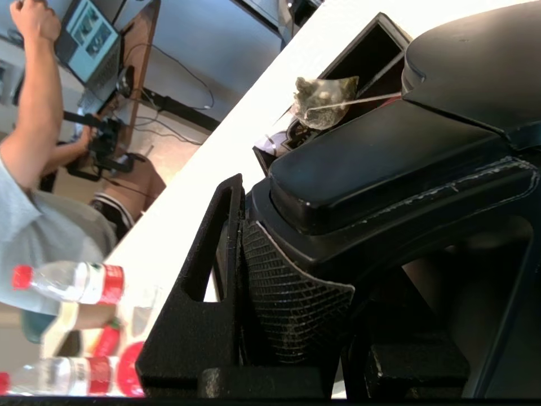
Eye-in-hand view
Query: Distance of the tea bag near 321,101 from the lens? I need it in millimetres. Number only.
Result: 298
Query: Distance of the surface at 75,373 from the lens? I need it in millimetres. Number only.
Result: 504
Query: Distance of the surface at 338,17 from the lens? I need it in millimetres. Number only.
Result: 465
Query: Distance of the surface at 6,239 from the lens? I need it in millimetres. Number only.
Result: 853
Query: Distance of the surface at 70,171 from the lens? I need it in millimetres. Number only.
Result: 1398
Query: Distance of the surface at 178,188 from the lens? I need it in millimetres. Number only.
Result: 650
